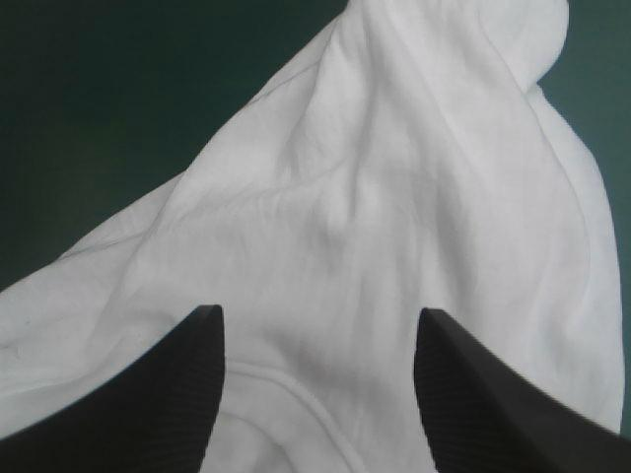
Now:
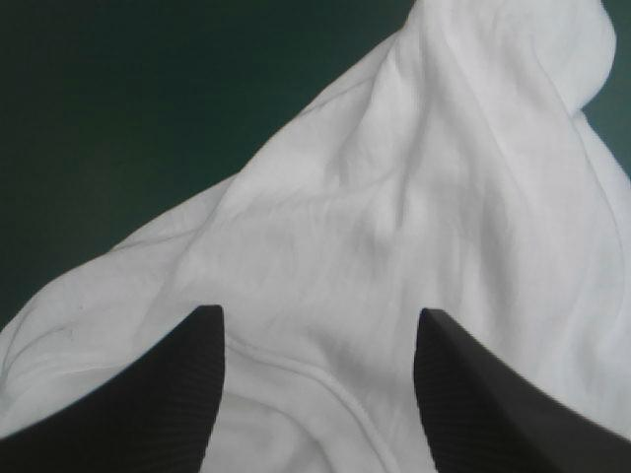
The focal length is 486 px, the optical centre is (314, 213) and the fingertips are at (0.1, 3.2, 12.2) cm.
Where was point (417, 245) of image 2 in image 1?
[371, 235]
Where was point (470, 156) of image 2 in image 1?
[421, 139]
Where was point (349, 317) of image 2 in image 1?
[306, 315]
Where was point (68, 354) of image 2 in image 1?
[15, 372]
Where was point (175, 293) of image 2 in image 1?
[125, 300]
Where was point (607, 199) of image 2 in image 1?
[567, 175]
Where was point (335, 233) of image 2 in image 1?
[287, 227]
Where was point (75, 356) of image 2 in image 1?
[23, 374]
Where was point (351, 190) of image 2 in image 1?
[302, 182]
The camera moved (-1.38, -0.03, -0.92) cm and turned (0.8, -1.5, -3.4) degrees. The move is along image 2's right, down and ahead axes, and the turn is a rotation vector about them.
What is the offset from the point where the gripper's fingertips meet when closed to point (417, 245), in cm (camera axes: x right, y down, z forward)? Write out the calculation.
In image 1: (371, 235)
Lens distortion: small
With the camera's turn undone = (371, 235) rotated by (-0.8, 1.5, 3.4) degrees = (382, 246)
Disparity in x = 382 - 417 = -35 px
Pixels from centre = 382 - 314 = 68 px
Depth = (focal length · move right - pixels from centre · move ahead) / disparity = (486 · (-1.38) - 68 · (-0.92)) / (-35) = (-670.68 - (-62.56)) / (-35) = -608.12 / (-35) = 17.4 cm
Right of the camera = (x - centre x) · depth / focal length = (417 - 314) · 17.4 / 486 = 3.7 cm
Down from the camera = (y - centre y) · depth / focal length = (245 - 213) · 17.4 / 486 = 1.1 cm
From the fingertips = (right, down, depth) - fingertips = (3.7, 1.1, 17.4) - (0.1, 3.2, 12.2) = (3.6, -2.1, 5.2) cm
Between the fingers? no
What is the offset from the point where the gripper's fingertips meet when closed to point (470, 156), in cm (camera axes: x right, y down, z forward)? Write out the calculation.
In image 1: (421, 139)
Lens distortion: small
With the camera's turn undone = (421, 139) rotated by (-0.8, 1.5, 3.4) degrees = (438, 152)
Disparity in x = 438 - 470 = -32 px
Pixels from centre = 438 - 314 = 124 px
Depth = (focal length · move right - pixels from centre · move ahead) / disparity = (486 · (-1.38) - 124 · (-0.92)) / (-32) = (-670.68 - (-114.08)) / (-32) = -556.6 / (-32) = 17.4 cm
Right of the camera = (x - centre x) · depth / focal length = (470 - 314) · 17.4 / 486 = 5.6 cm
Down from the camera = (y - centre y) · depth / focal length = (156 - 213) · 17.4 / 486 = -2.0 cm
From the fingertips = (right, down, depth) - fingertips = (5.6, -2.0, 17.4) - (0.1, 3.2, 12.2) = (5.5, -5.2, 5.2) cm
Between the fingers? no
